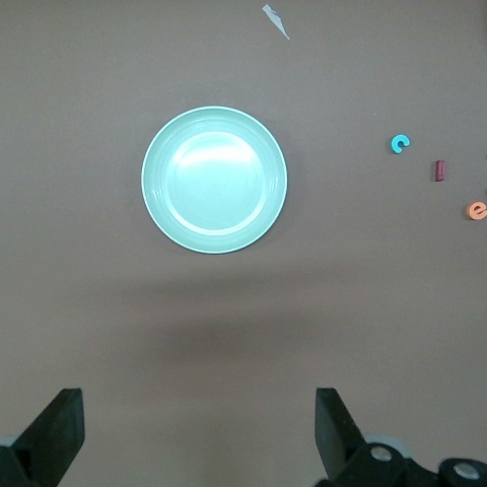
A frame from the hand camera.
Could you tell me whether the plate seen at (214, 175) would fit into a gap 9cm wide?
No
